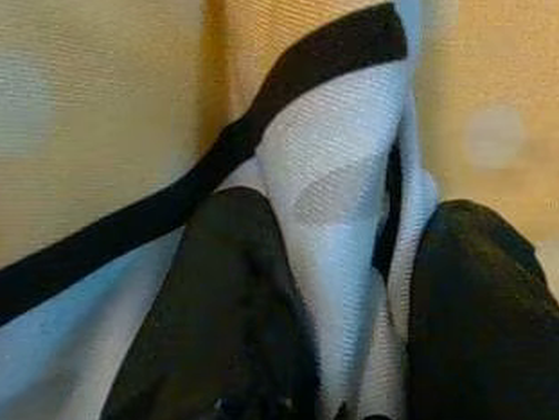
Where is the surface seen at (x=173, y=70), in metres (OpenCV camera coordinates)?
(-0.013, -0.018, 0.092)

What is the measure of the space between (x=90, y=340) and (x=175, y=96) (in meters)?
0.031

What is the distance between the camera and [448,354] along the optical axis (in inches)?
2.82

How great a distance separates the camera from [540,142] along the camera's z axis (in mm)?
111

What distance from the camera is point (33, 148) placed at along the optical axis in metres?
0.085

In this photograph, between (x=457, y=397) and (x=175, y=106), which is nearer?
(x=457, y=397)

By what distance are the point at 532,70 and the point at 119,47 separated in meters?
0.062

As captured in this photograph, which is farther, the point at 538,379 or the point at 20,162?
the point at 20,162

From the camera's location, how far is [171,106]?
9.2 cm

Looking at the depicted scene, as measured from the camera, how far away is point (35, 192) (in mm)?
86

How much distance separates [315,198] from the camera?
0.266 feet

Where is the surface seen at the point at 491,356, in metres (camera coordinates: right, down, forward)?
(0.019, 0.013, 0.068)

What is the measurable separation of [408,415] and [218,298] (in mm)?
23

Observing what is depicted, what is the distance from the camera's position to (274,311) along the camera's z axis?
0.072 meters

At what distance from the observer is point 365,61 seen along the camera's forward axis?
8.0 cm

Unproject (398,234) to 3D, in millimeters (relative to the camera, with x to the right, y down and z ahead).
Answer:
(13, 3, 84)

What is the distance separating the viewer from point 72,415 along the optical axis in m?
0.086

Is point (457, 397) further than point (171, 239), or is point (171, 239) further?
point (171, 239)
